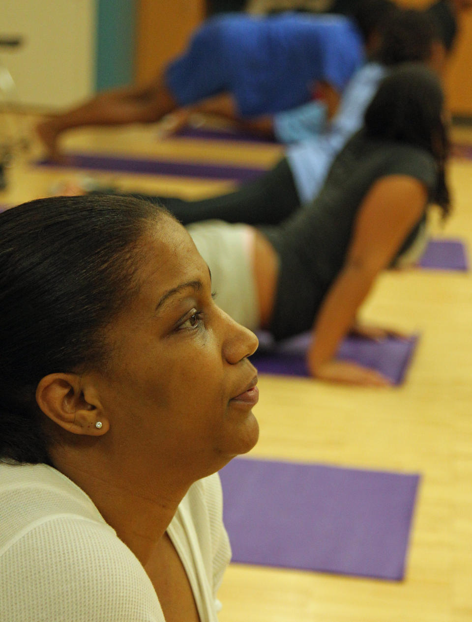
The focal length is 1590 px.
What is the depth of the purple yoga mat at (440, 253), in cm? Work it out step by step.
Edges: (418, 263), (468, 266)
Real span ≈ 22.3 cm
Apparent span = √((468 - 418)² + (266 - 263)²) = 50 px
Depth = focal length · real span / apparent span = 1590 · 22.3 / 50 = 709.1 cm
